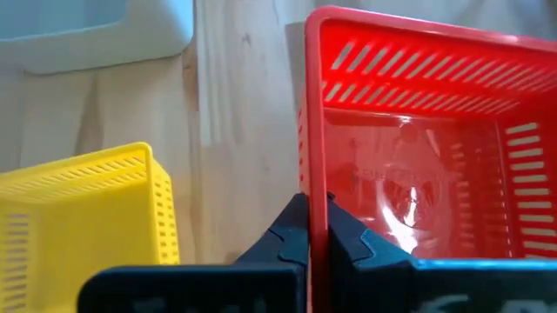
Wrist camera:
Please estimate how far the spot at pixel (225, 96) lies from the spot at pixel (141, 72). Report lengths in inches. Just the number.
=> 3.7
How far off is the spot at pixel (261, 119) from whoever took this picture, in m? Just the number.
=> 0.258
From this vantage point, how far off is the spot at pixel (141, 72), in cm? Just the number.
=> 28.3
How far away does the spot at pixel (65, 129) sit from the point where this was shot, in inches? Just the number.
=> 10.7
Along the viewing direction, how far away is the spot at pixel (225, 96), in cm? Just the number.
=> 26.7
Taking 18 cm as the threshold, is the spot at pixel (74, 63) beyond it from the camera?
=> Yes.
